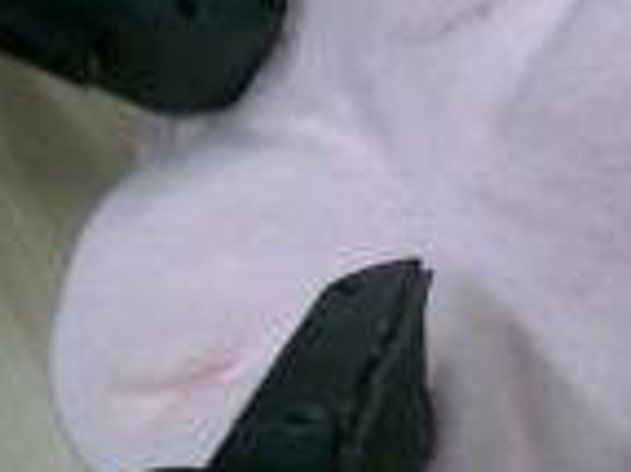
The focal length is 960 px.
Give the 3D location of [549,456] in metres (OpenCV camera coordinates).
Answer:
(0.026, 0.025, 0.104)

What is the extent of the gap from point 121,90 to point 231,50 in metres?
0.02

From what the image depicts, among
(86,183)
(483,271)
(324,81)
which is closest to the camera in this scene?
(483,271)

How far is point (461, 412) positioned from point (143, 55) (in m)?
0.06

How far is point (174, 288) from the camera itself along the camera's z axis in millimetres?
127

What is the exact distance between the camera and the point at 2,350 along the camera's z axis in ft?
0.53

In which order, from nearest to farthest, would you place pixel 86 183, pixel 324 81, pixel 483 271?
pixel 483 271 < pixel 324 81 < pixel 86 183

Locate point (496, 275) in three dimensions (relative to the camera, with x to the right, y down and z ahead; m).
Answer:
(0.019, 0.004, 0.100)

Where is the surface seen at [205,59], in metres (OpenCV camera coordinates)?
(-0.013, -0.022, 0.129)

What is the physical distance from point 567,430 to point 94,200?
0.302 ft

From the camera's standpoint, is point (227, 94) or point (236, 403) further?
point (227, 94)

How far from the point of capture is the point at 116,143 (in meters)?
0.17

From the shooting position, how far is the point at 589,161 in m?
0.11

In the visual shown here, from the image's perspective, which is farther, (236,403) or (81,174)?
(81,174)

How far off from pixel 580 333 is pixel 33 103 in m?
0.11

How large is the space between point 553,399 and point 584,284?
1.3cm

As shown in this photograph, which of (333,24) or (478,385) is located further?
(333,24)

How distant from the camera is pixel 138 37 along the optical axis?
5.00 inches

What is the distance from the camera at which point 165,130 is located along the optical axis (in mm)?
141

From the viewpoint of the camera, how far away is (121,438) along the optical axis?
4.39 inches

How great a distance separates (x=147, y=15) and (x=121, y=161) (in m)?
0.05

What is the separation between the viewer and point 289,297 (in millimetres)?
108

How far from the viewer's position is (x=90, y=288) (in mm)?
131
